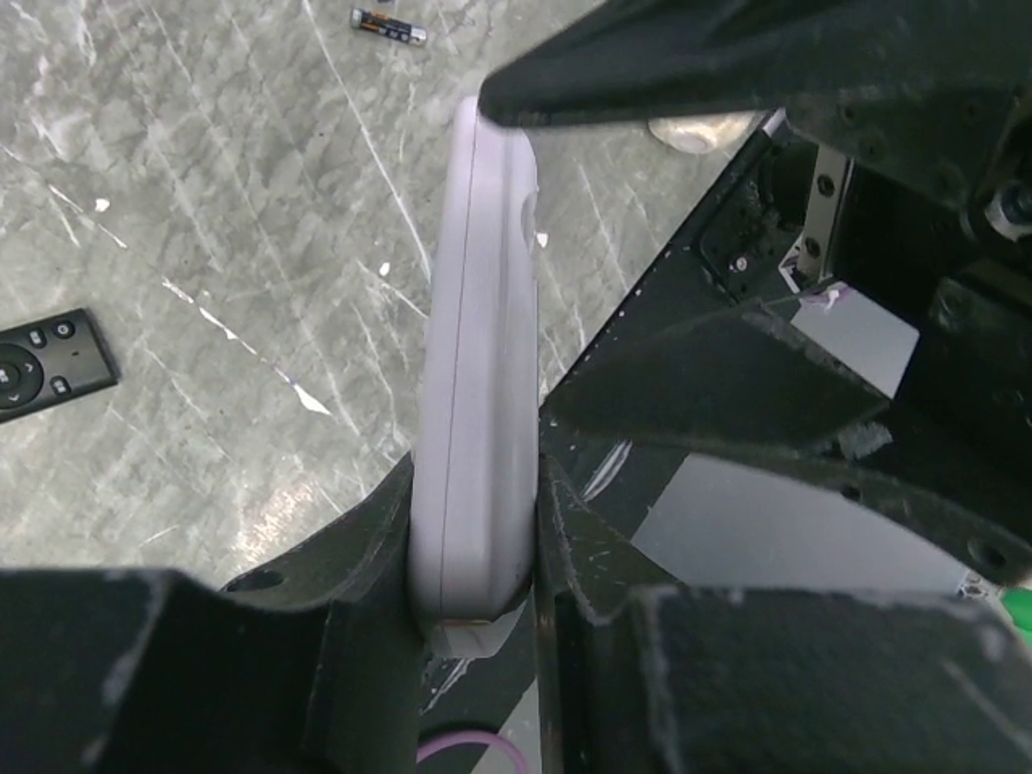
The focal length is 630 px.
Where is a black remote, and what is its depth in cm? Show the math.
Location: (49, 360)
Edge pixels: (34, 321), (61, 402)
Size in the image = √((61 − 34)² + (402 − 321)²) = 85 px
Real size ≈ 3.9 cm
Distance = focal length × real size / size in the image = 630 × 3.9 / 85 = 28.9 cm
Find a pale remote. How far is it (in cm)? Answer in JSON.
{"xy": [476, 323], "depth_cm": 11.9}
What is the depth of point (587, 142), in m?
0.420
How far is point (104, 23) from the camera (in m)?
0.302
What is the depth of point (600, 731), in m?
0.054
